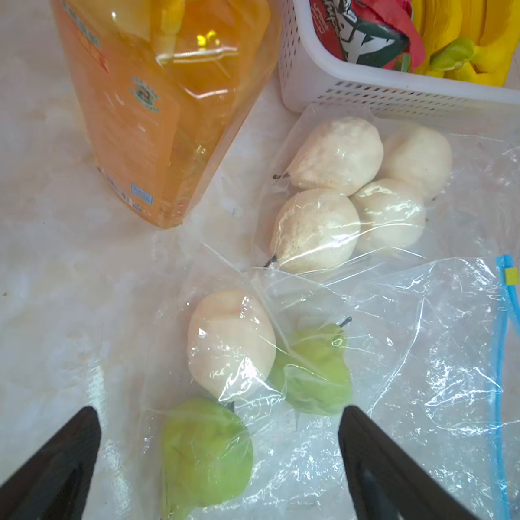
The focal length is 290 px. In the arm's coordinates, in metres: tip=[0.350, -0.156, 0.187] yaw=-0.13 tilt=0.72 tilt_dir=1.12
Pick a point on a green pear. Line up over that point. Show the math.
Green pear: at (206, 437)
Going straight down, the gripper lands at: (171, 356)
Error right in the picture ≈ 0.019 m
Error up in the picture ≈ -0.045 m
Picture right, in the arm's axes = (cos(yaw), sin(yaw)) = (cos(-0.13), sin(-0.13)) = (0.992, -0.130)
Picture up, in the arm's axes = (-sin(yaw), cos(yaw)) = (0.130, 0.992)
Move = error right * picture right + error up * picture up = 0.019 * (0.992, -0.130) + (-0.045) * (0.130, 0.992) = (0.013, -0.047) m
Target = tip + move = (0.350, -0.156) + (0.013, -0.047) = (0.363, -0.203) m
Distance to move = sqrt(0.013^2 + (-0.047)^2) = 0.049 m
Already lined up (within 0.02 m)? 0.049 >= 0.02, so no
